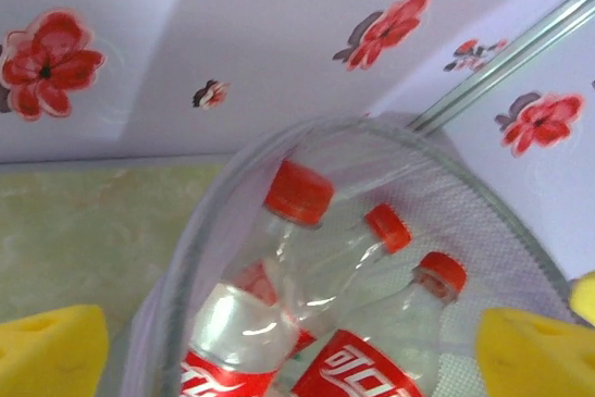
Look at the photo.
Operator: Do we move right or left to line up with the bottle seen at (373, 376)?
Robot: Right
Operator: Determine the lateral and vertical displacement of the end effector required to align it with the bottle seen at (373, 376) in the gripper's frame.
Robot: Right: 4.4 cm / down: 13.0 cm
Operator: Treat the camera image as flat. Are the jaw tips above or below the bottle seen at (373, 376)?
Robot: Above
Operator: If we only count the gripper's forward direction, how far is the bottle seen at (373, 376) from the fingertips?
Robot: About 7.2 cm
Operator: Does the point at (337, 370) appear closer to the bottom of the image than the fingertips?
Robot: Yes
